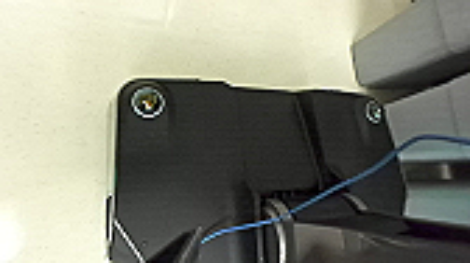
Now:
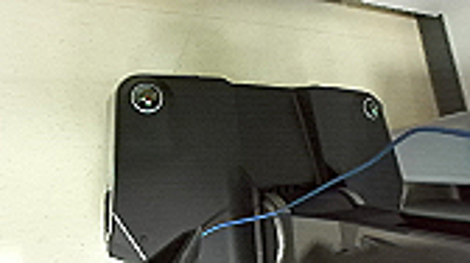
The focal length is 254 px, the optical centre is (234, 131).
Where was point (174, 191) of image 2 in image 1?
[175, 197]
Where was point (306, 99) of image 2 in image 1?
[308, 102]
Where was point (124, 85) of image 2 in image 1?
[125, 88]
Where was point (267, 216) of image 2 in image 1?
[269, 222]
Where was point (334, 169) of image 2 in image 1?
[337, 174]
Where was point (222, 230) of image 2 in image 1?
[224, 236]
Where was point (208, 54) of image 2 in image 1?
[209, 58]
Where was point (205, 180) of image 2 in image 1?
[206, 185]
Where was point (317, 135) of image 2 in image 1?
[319, 139]
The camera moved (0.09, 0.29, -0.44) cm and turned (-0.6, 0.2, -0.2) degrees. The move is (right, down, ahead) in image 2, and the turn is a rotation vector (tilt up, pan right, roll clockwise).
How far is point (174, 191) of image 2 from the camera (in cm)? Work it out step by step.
Same point in image 1: (175, 197)
Lens distortion: small
Without the rotation = (175, 197) rotated by (0.6, -0.2, 0.2) degrees = (174, 194)
Disparity in y = 194 − 191 = 3 px, too small to triangulate
Depth by eye ≈ 43.2 cm
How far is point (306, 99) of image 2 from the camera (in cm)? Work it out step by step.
Same point in image 1: (308, 102)
Lens distortion: small
Without the rotation = (308, 102) rotated by (0.6, -0.2, 0.2) degrees = (307, 100)
Disparity in x = 307 − 306 = 1 px, too small to triangulate
Depth by eye ≈ 59.8 cm
